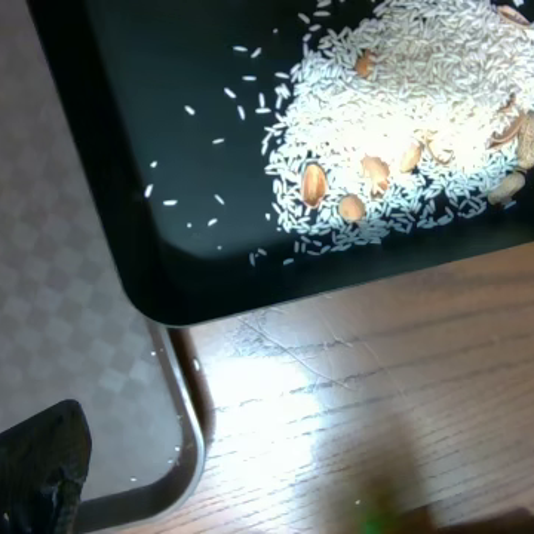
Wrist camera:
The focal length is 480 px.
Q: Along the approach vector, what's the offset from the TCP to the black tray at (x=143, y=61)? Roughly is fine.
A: About 0.18 m.
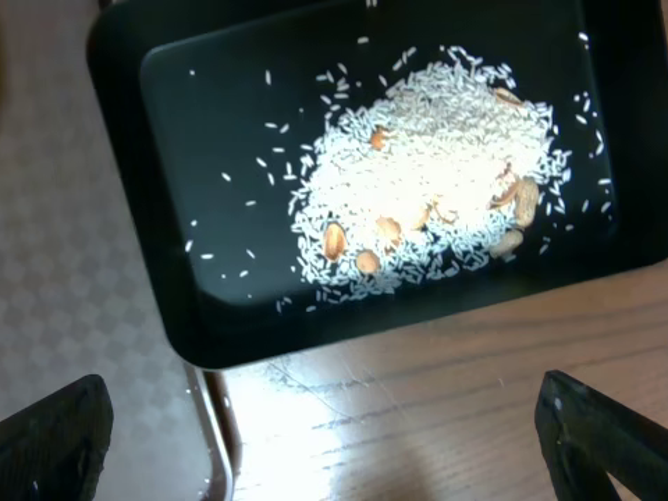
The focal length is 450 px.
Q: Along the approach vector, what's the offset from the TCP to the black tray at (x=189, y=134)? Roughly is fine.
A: About 0.19 m.
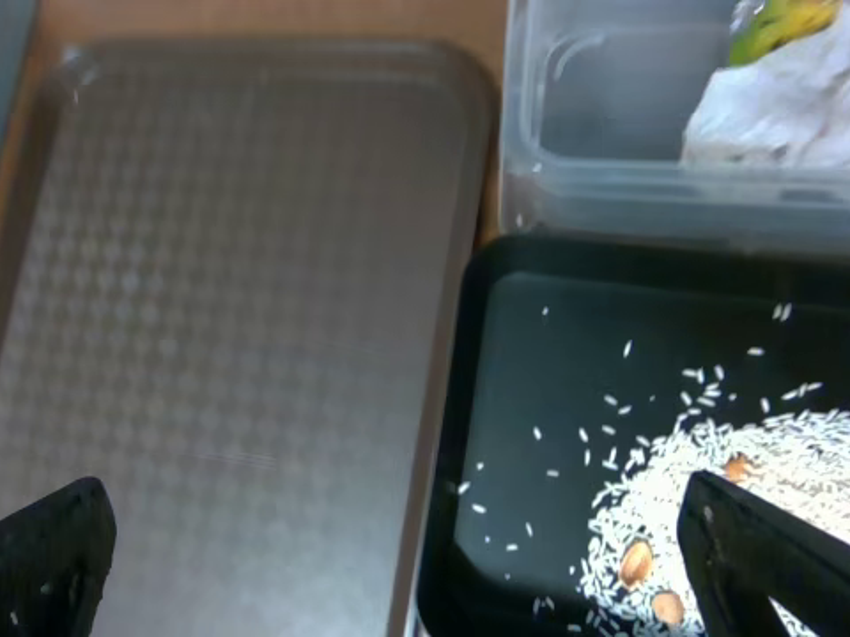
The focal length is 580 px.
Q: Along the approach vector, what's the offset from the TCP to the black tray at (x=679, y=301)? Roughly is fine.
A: About 0.18 m.
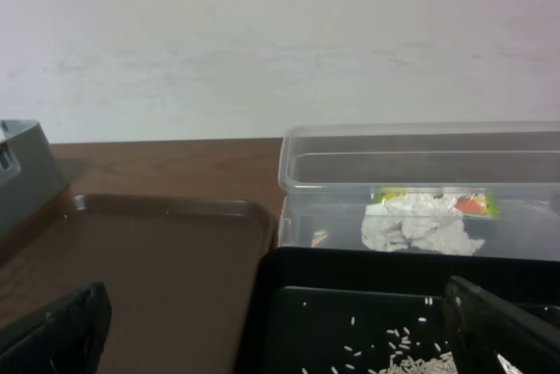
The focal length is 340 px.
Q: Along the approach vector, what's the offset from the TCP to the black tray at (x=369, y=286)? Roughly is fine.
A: About 0.17 m.
